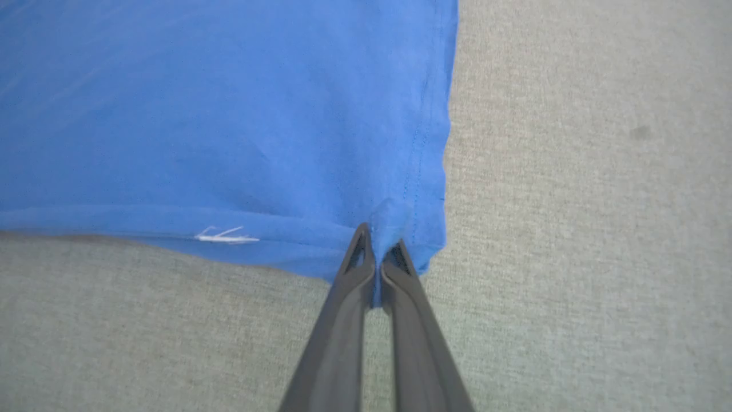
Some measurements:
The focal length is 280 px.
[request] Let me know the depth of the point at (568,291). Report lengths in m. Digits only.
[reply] 0.132
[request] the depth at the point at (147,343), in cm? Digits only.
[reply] 13.3
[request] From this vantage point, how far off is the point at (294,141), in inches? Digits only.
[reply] 6.2
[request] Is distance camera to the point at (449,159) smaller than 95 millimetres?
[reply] No
